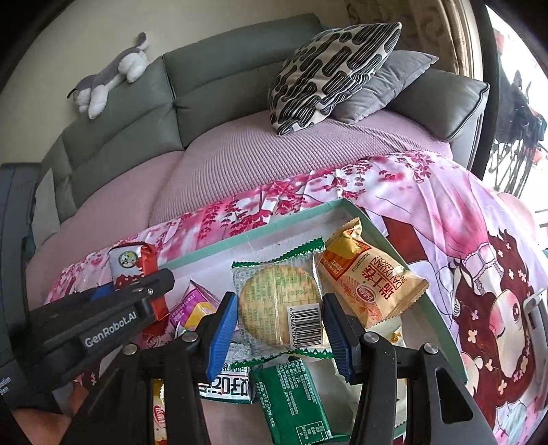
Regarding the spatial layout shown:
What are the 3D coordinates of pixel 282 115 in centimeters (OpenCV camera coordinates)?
(1.2, -29.8, 43.2)

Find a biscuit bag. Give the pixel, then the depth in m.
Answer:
(372, 284), 0.152 m

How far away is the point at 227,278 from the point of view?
0.230 meters

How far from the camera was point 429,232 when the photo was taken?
0.204m

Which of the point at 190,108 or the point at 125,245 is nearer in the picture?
the point at 125,245

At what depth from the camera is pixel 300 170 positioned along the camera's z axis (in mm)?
352

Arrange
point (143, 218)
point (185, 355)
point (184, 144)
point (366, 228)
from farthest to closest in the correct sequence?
point (184, 144) → point (143, 218) → point (366, 228) → point (185, 355)

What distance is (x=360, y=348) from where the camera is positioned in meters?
0.069

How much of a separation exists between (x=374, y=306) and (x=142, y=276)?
0.179m

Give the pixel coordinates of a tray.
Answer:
(310, 213)

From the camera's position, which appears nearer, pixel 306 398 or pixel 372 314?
pixel 306 398

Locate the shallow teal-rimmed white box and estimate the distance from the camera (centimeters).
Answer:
[260,231], 23.7 centimeters

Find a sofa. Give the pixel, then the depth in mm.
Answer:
(260, 151), 418 mm

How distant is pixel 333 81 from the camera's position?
1.150ft

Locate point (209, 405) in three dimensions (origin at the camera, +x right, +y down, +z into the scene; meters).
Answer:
(-0.061, 0.146, 0.139)

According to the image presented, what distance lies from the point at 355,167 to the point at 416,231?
6.25 inches

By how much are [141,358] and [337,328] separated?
8.4 cm

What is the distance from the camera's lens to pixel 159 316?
0.143 meters

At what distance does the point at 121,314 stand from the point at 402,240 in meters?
0.255

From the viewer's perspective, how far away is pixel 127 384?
4.4 cm

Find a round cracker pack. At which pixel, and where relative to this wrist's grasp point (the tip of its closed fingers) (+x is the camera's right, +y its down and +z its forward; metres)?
[277,301], offset (-0.001, -0.003, -0.014)

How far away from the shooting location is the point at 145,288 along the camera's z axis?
12.1cm

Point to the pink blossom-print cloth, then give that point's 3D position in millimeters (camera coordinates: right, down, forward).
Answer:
[428, 192], at (221, -73, 245)
